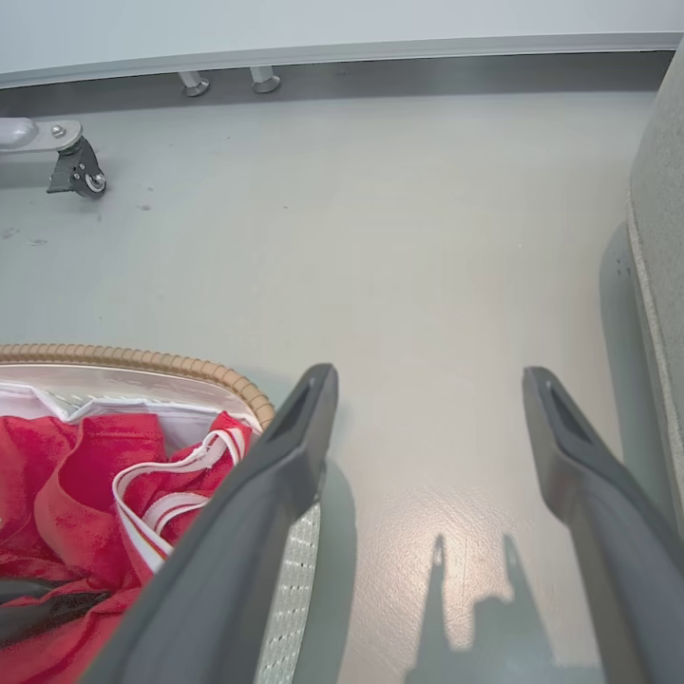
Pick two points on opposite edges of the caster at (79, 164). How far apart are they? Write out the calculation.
Real span ≈ 6.2 cm
Edges: (76, 192), (83, 139)
Span in pixels = sqrt((83 - 76)^2 + (192 - 139)^2) = 53 px
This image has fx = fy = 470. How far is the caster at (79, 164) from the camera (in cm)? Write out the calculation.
Depth = focal length * real span / span in pixels = 470 * 6.2 / 53 = 55.0 cm
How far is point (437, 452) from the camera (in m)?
0.38
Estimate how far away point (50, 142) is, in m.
0.50
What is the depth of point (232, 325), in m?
0.45
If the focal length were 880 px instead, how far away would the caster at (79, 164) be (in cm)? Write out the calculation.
Depth = focal length * real span / span in pixels = 880 * 6.2 / 53 = 102.9 cm
